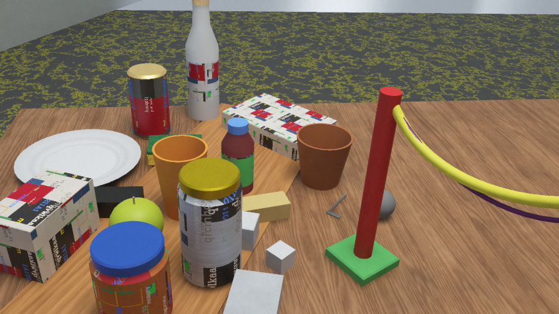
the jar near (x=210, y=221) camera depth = 53.9 centimetres
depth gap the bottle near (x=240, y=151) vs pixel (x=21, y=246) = 15.5 centimetres
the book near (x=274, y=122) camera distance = 90.1 centimetres
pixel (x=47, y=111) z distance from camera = 97.4 centimetres
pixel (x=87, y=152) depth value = 84.2 centimetres
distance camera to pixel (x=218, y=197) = 52.9 centimetres
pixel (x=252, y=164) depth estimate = 74.8 centimetres
